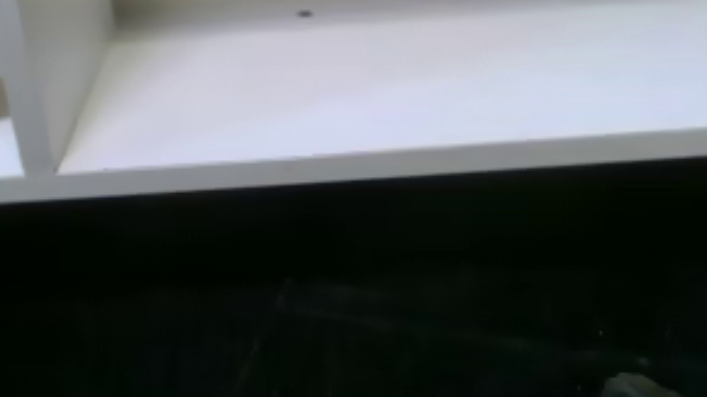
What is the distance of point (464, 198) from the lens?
1.434ft

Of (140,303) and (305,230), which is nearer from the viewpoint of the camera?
(140,303)

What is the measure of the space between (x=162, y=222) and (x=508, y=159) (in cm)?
19.1

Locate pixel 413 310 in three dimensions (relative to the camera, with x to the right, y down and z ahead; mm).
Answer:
(25, 49, 371)

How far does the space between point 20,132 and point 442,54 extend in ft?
0.672

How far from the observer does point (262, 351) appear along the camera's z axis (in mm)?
348

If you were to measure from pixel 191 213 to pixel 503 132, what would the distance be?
181 millimetres

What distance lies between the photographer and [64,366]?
33.9 centimetres

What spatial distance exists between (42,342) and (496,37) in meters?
0.265

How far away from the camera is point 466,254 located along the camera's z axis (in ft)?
1.318

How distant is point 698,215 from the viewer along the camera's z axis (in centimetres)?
42.2

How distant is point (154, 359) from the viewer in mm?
344

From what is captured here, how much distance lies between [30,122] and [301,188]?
0.156 metres

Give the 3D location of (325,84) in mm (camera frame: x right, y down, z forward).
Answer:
(-14, -53, 370)

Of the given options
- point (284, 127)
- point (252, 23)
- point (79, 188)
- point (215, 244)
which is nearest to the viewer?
point (79, 188)

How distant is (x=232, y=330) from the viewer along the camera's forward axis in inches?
14.13

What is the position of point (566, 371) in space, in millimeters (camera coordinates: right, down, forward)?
(82, 68, 343)

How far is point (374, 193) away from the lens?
43.3 cm

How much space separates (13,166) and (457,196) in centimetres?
23.1

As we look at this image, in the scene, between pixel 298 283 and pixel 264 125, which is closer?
pixel 264 125

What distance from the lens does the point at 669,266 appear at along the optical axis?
39.4 cm

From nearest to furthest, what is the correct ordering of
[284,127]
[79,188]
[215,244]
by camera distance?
[79,188] < [284,127] < [215,244]

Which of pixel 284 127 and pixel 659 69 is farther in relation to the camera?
pixel 659 69
